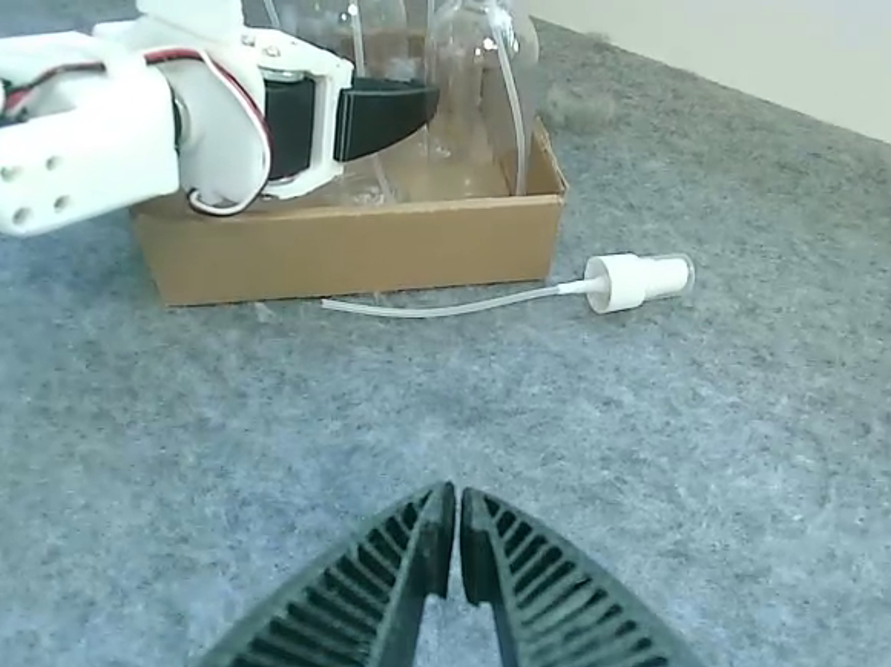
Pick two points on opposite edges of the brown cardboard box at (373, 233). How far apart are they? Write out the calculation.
Physical size ~ 15.2 cm
Edges: (154, 276), (565, 197)
Size in the image = sqrt((565 - 154)**2 + (276 - 197)**2) = 419 px
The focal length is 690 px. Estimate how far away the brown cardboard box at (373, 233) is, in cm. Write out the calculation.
Distance = focal length * physical size / size in the image = 690 * 15.2 / 419 = 25.0 cm
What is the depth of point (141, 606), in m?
0.19
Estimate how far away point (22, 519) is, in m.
0.20
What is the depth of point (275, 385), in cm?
24.4
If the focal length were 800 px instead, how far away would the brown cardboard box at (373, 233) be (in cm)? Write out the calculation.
Distance = focal length * physical size / size in the image = 800 * 15.2 / 419 = 29.0 cm
